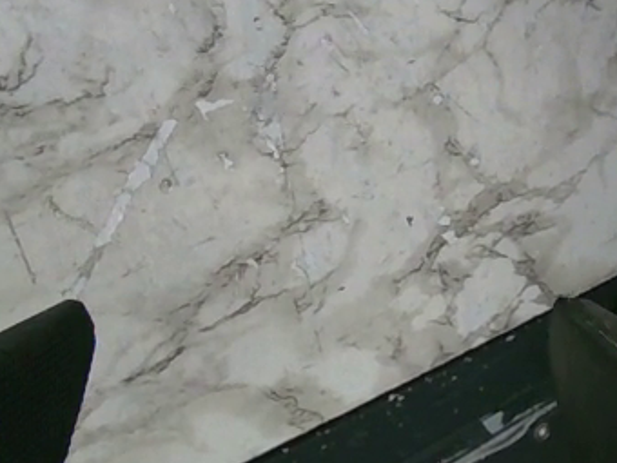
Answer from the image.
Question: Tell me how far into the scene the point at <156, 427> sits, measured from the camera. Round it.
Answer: 14 in

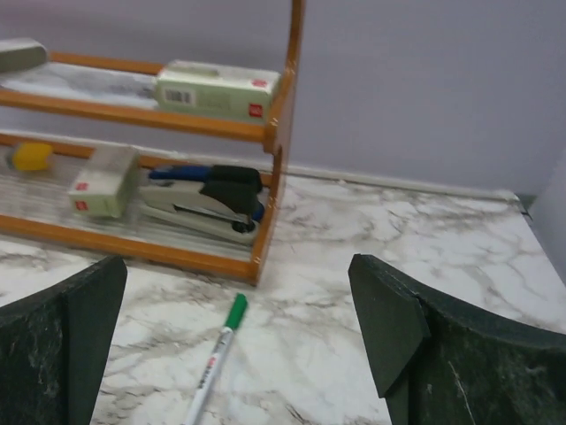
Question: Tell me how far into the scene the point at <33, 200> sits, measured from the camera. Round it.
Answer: 19 in

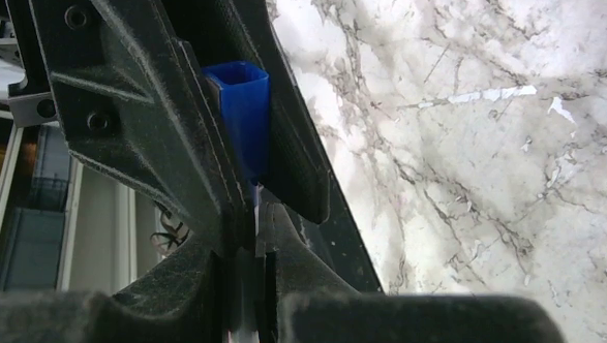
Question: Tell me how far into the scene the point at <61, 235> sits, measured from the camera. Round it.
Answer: 81 in

